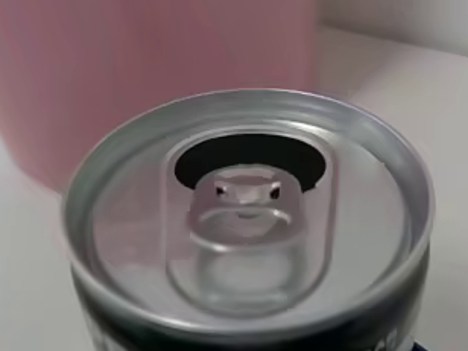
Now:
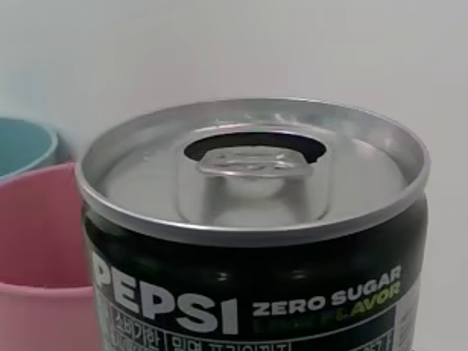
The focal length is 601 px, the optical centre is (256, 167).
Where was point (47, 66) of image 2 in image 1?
out of view
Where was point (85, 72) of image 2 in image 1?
out of view
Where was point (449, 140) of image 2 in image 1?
out of view
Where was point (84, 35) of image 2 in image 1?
out of view
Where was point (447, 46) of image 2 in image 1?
out of view
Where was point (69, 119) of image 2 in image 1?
out of view
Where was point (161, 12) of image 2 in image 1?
out of view
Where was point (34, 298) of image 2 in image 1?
out of view
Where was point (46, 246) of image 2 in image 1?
out of view
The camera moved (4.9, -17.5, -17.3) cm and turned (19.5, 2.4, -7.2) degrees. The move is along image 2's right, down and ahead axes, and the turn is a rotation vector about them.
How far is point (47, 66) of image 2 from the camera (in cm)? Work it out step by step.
In image 1: out of view, so can't triangulate
Estimated depth ≈ 48.2 cm
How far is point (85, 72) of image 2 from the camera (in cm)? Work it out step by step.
In image 1: out of view, so can't triangulate
Estimated depth ≈ 45.9 cm
